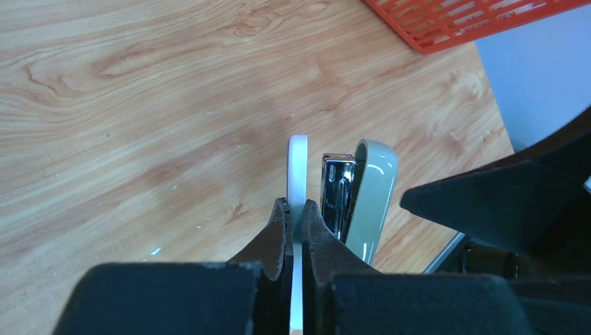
distance from camera to the surface at (x=272, y=156)?
a. 306 millimetres
b. 566 millimetres
a.
I'm trying to figure out if the surface at (x=72, y=71) or the surface at (x=481, y=54) is closer to the camera. Which?
a. the surface at (x=481, y=54)
b. the surface at (x=72, y=71)
b.
The surface at (x=166, y=124) — depth?
a. 489 millimetres
b. 258 millimetres
b.
Find the depth of the surface at (x=444, y=265).
a. 971 millimetres
b. 638 millimetres
c. 420 millimetres
c.
Depth estimate for the surface at (x=86, y=135), please.
a. 109 millimetres
b. 229 millimetres
c. 478 millimetres
d. 1000 millimetres
b.
Report the depth value at the surface at (x=303, y=169).
a. 287 millimetres
b. 133 millimetres
c. 618 millimetres
b.
